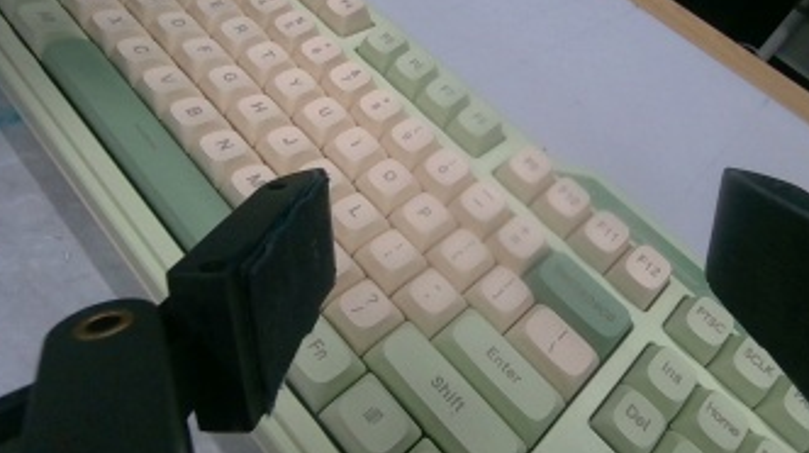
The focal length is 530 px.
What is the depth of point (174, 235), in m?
0.164
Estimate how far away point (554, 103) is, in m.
0.300
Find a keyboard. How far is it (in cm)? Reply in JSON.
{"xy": [525, 349], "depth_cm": 16.5}
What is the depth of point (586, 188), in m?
0.216
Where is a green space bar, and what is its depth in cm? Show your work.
Pixel: (191, 208)
Endpoints: (112, 152), (154, 119)
Size in pixels = sqrt((154 - 112)**2 + (152 - 119)**2) = 53 px
Physical size ~ 1.7 cm
Distance = focal length * physical size / size in pixels = 530 * 1.7 / 53 = 17.0 cm
